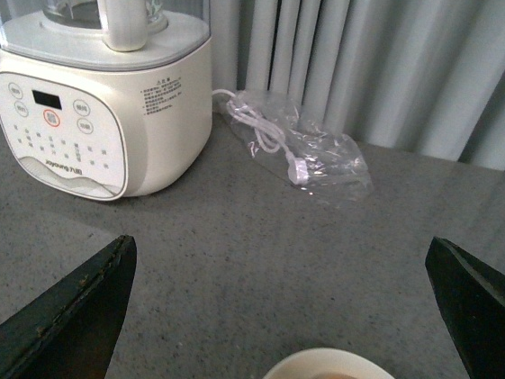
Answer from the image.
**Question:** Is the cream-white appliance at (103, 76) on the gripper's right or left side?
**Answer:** left

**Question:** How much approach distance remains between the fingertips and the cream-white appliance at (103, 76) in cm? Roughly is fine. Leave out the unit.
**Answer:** 24

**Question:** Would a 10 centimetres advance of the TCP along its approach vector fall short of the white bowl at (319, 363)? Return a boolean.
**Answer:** False

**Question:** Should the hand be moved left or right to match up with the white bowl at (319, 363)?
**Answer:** right

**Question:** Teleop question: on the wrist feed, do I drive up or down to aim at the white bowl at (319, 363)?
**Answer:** down

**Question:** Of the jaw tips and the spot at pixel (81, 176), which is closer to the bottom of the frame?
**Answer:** The jaw tips

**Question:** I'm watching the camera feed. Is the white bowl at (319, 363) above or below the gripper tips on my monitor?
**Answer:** Below

